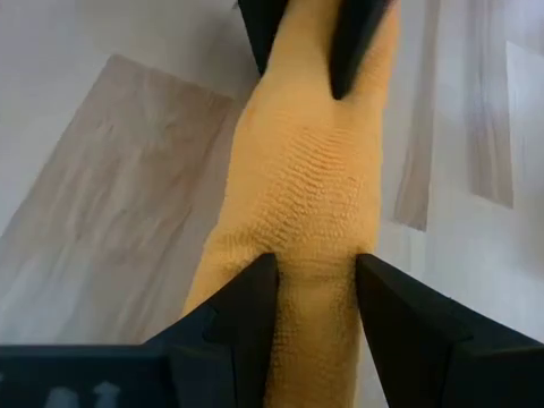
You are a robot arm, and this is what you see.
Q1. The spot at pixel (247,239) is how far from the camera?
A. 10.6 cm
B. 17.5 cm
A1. A. 10.6 cm

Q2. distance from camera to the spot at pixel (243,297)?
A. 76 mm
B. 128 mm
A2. A. 76 mm

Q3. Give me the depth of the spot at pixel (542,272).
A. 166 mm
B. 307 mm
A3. A. 166 mm

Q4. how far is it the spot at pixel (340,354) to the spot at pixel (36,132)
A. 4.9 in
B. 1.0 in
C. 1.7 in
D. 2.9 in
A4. A. 4.9 in

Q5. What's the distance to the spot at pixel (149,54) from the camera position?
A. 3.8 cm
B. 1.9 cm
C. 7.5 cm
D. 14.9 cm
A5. D. 14.9 cm

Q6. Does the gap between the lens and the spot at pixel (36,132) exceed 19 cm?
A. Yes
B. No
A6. B. No

